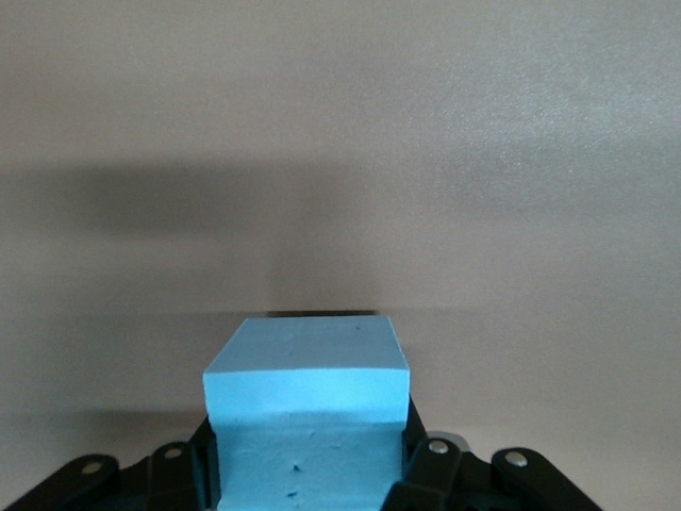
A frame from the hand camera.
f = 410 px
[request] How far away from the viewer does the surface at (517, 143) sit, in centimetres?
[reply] The camera is 16.6 cm from the surface at (517, 143).
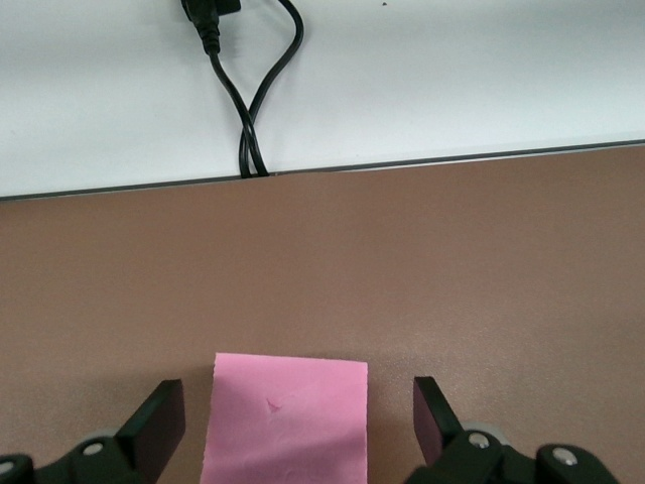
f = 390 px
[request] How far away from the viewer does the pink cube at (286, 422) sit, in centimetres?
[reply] The camera is 15.3 cm from the pink cube at (286, 422).
